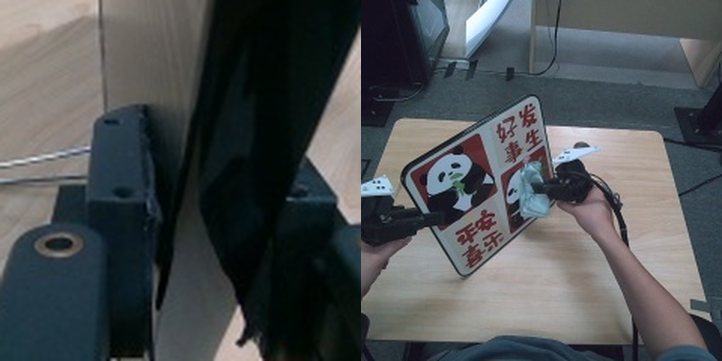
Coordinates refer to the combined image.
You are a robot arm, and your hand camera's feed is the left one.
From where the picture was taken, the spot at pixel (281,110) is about 2.5 in away.
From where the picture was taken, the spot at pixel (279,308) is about 3.4 in away.
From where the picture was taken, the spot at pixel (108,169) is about 3.6 in away.
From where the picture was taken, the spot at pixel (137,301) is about 3.3 in away.
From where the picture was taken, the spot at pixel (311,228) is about 3.3 in away.
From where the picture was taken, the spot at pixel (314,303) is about 3.4 in away.
